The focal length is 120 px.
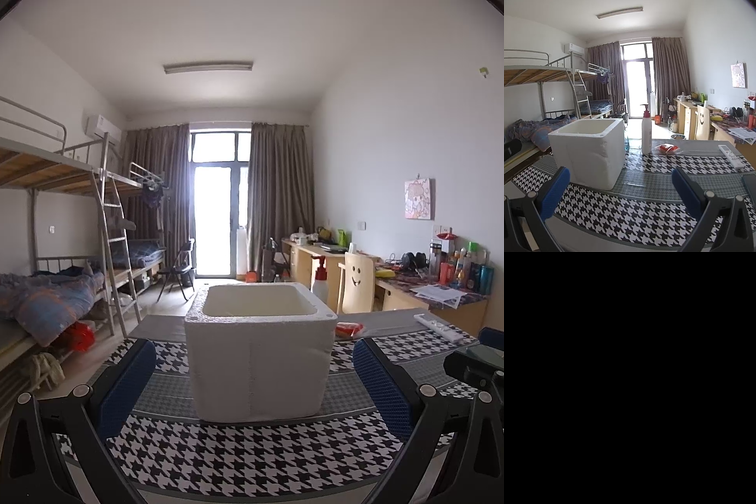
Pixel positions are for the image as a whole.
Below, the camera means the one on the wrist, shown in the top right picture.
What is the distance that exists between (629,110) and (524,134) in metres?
3.317

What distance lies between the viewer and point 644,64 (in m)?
3.680

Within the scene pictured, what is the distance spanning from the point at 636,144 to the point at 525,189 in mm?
505

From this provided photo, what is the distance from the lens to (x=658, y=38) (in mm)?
3145

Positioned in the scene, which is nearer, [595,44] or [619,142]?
[619,142]

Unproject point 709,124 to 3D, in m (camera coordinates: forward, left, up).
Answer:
(0.952, -0.719, 0.021)

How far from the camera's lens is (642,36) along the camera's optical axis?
323.5 cm

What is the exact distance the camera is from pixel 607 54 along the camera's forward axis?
11.849ft

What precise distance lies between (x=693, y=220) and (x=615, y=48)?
4388 mm

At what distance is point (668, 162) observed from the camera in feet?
1.371

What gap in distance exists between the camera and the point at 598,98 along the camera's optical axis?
411.1 cm

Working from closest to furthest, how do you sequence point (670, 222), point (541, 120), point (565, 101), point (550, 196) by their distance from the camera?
1. point (550, 196)
2. point (670, 222)
3. point (541, 120)
4. point (565, 101)

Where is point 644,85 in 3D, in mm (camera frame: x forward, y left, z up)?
(3887, -477, 1336)

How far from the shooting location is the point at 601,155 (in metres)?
0.266

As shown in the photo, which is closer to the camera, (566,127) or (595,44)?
(566,127)

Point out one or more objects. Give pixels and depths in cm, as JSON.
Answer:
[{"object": "table", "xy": [640, 207], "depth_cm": 24.3}, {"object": "pump bottle", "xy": [646, 134], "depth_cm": 46.2}]

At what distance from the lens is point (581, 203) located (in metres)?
0.247

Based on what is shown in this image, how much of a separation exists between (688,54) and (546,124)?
12.708ft
